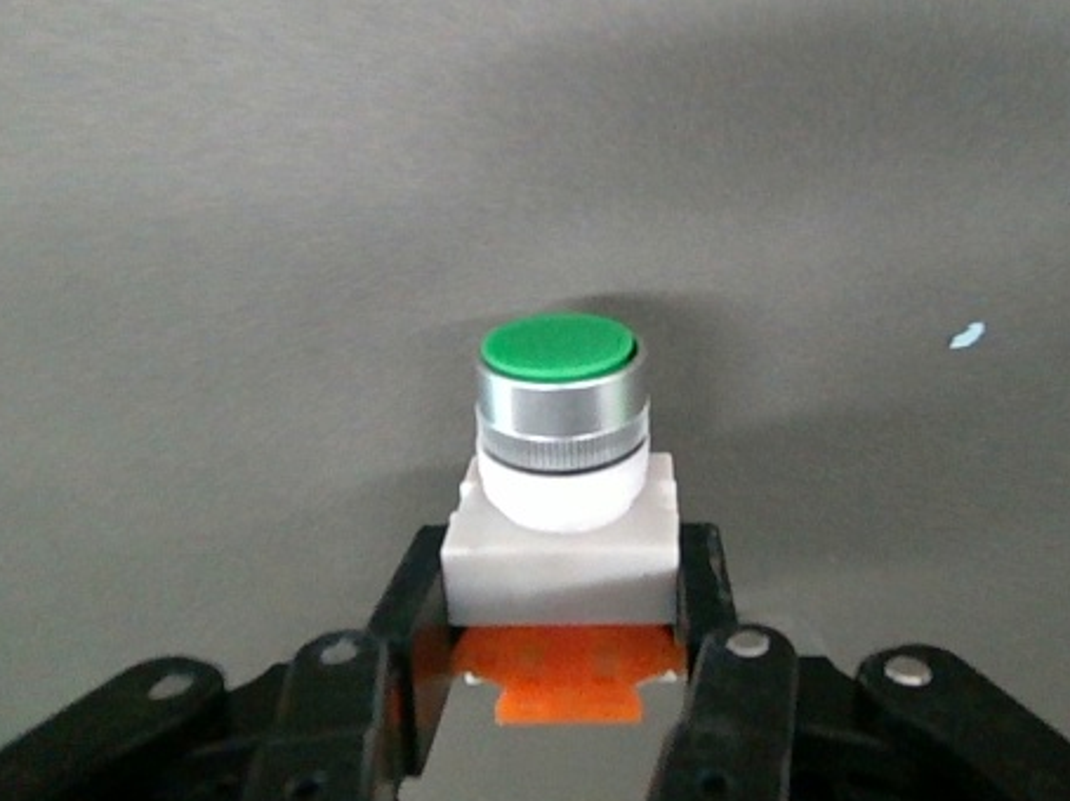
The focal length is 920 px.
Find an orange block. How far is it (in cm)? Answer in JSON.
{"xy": [559, 674], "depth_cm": 14.7}
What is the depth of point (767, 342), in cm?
17.6
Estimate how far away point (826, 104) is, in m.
0.16
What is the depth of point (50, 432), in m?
0.18
